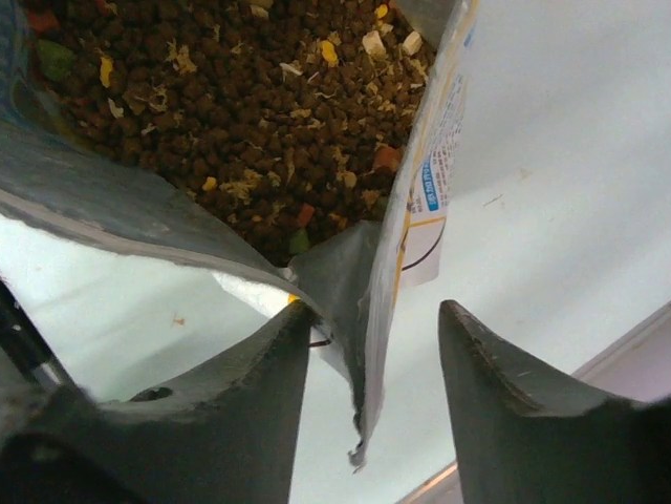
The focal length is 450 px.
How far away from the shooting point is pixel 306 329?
0.136 metres

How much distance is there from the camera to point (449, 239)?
0.430m

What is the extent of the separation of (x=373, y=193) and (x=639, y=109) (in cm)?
43.1

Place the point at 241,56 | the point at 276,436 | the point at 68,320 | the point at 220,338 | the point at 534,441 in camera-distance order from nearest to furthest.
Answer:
the point at 534,441
the point at 276,436
the point at 241,56
the point at 68,320
the point at 220,338

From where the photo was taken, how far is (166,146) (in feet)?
0.659

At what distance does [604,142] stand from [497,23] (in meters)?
0.186

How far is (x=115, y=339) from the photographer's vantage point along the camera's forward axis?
35.1 centimetres

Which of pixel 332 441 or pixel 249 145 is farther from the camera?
pixel 332 441

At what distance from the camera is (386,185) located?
0.783ft

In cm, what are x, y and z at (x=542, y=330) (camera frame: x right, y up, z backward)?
(23.5, -8.8, -49.1)

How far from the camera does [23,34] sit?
0.183 meters

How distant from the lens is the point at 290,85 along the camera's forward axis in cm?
22.3

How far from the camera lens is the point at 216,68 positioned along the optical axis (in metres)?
0.210

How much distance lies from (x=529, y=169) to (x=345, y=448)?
1.092 ft

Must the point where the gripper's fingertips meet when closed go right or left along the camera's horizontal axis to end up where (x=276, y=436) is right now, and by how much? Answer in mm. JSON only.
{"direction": "left", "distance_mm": 25}

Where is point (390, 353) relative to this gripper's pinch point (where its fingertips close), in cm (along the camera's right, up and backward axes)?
(4.1, -7.9, -28.3)

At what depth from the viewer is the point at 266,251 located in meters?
0.224

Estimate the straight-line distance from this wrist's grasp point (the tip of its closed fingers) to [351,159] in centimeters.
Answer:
10.8

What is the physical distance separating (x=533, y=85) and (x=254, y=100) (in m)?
0.332

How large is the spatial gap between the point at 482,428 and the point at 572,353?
509mm

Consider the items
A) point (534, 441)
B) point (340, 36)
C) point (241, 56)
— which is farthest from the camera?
point (340, 36)

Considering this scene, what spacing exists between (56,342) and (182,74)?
238 mm

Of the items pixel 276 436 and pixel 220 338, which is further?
pixel 220 338

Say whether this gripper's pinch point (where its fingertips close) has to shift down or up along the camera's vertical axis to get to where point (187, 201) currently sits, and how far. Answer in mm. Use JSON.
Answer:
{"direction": "up", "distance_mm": 39}

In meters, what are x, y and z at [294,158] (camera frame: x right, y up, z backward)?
(-0.019, 0.045, -0.220)

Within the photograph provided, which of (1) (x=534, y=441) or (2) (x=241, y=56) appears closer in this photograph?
(1) (x=534, y=441)

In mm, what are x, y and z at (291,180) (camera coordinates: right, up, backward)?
(-20, 34, -219)
